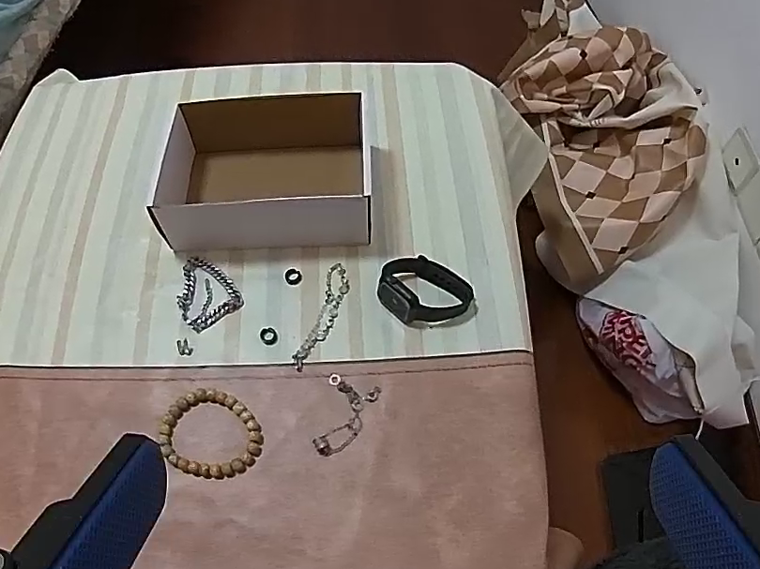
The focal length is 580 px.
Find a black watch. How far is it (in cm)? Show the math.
Position in the image: (394, 293)
Edges: (377, 293), (471, 286)
Size in the image = sqrt((471 - 377)**2 + (293 - 286)**2) = 94 px
True size ~ 7.7 cm
Distance from the camera = focal length * true size / size in the image = 580 * 7.7 / 94 = 47.5 cm
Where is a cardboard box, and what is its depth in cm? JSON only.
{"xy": [253, 172], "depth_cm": 53.7}
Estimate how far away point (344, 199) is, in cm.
44.5
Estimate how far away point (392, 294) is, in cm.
45.5
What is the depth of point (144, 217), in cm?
50.8
